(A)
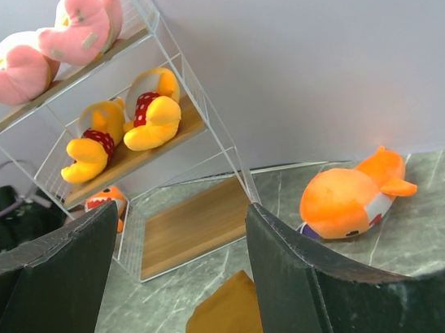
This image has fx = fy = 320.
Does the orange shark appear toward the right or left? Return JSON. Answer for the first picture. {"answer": "right"}
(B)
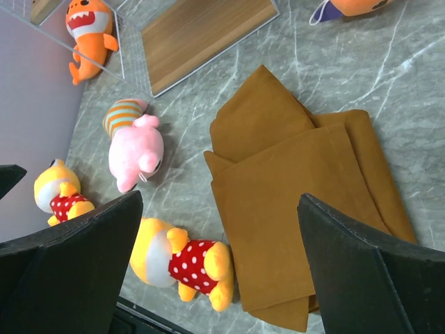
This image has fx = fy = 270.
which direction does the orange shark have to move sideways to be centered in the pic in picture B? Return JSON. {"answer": "right"}
